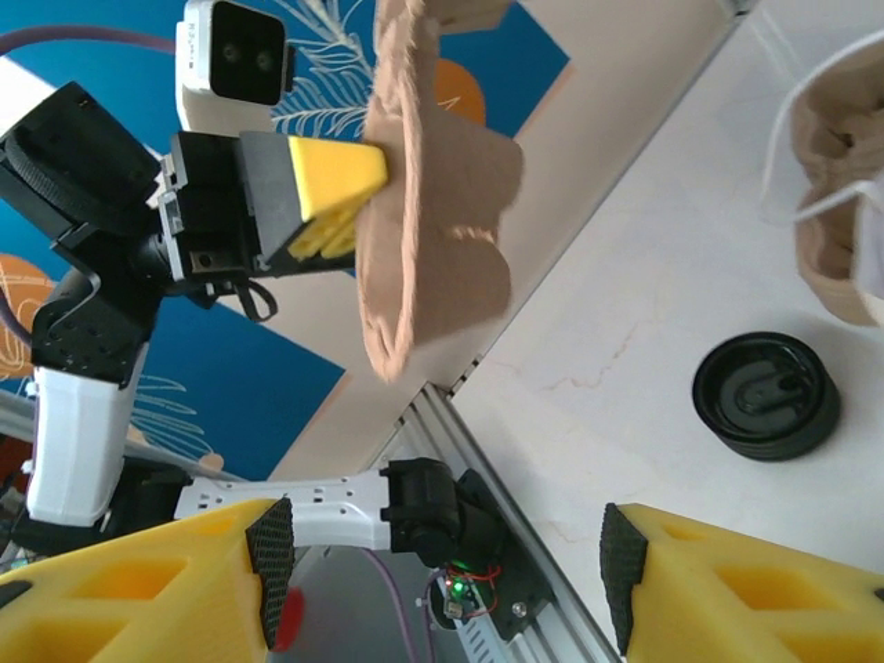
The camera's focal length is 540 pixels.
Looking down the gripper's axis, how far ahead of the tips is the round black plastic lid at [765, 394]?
Close to 0.273 m.
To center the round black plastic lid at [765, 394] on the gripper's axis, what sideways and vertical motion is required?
It's 0.241 m right and 0.151 m down.
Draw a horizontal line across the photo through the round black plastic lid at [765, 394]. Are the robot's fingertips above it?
No.
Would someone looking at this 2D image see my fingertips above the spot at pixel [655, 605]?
Yes.
